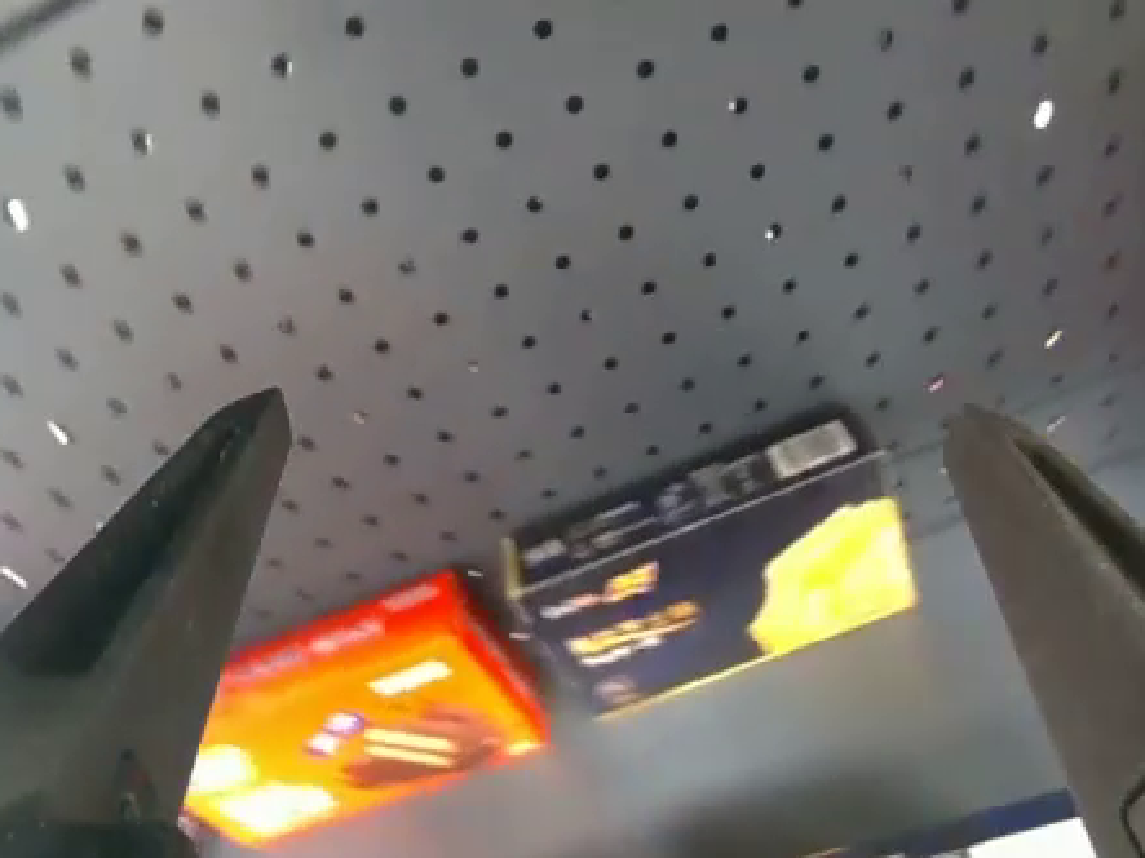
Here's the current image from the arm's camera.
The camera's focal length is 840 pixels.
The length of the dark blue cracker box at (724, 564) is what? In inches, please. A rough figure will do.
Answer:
A ruler laid along the dark blue cracker box at (724, 564) would read about 6in.
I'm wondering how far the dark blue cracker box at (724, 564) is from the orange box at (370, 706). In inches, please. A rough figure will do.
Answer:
The 3D distance between the orange box at (370, 706) and the dark blue cracker box at (724, 564) comes to 7in.
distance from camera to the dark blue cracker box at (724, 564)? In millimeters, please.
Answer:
The range from the camera to the dark blue cracker box at (724, 564) is 353mm.
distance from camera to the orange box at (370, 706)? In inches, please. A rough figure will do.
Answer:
Looking through the camera, the orange box at (370, 706) is about 15in away.
